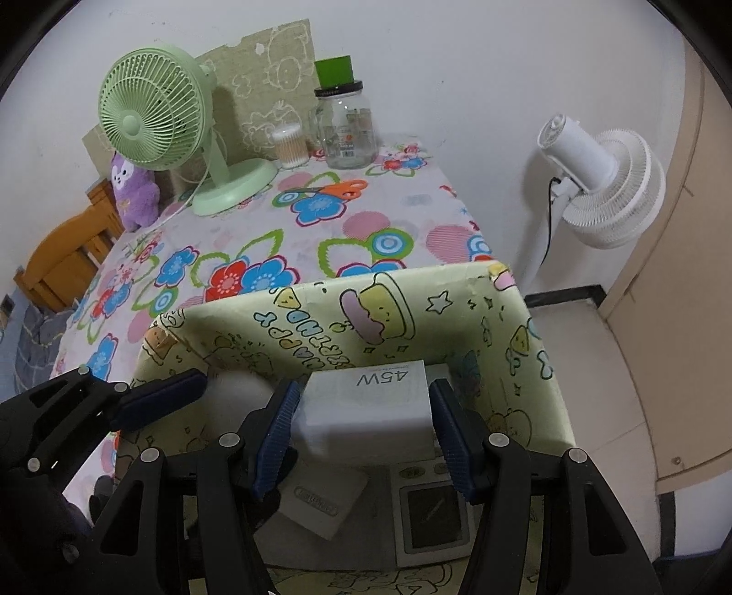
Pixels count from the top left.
From where this photo was taken, how far away is the yellow box at (540, 366) in m? Answer: 0.090 metres
Determine the additional camera distance of the point at (184, 267) over the point at (244, 470). (in m) Answer: 0.256 metres
What distance is the point at (406, 488) from the camera at in m? Answer: 0.128 metres
Please report the distance between the lens and the point at (381, 396). (in m) Answer: 0.109 metres
